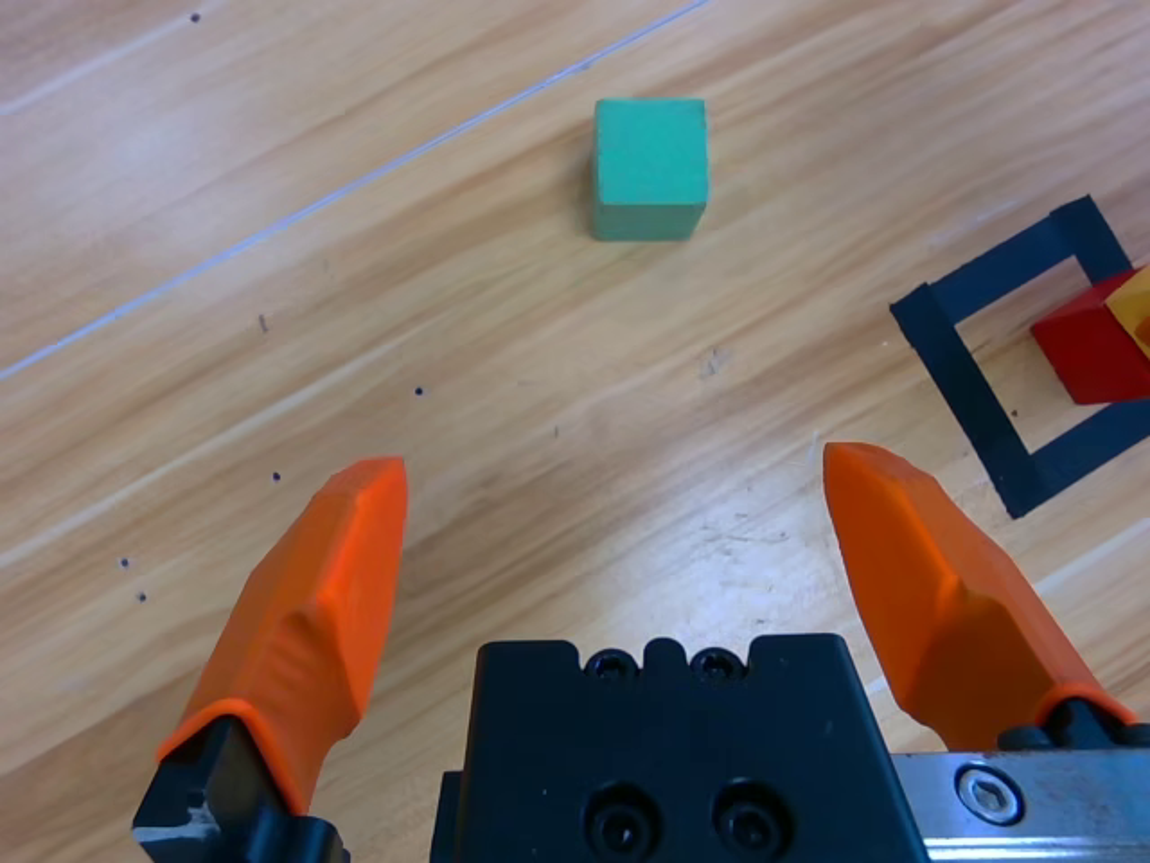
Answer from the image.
Which is nearer in depth, the tape rectangle or the teal-green cube near (651, 168)?
The teal-green cube.
In this image, is the teal-green cube near (651, 168) narrower than 2.2 inches?
Yes.
Calculate the distance from the teal-green cube near (651, 168) to the tape rectangle near (953, 371). Answer in inches.
6.1 inches.
